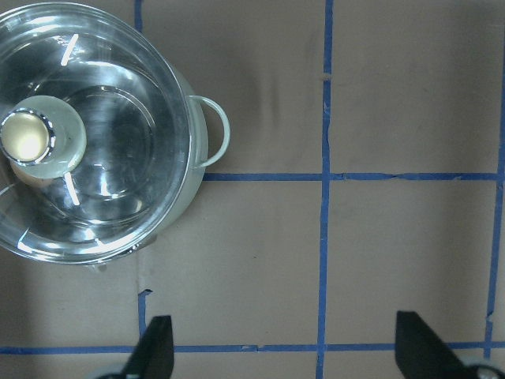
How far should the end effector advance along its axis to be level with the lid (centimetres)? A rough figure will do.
28 centimeters
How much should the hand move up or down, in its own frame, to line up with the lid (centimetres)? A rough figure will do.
up 6 centimeters
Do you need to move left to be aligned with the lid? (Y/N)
Y
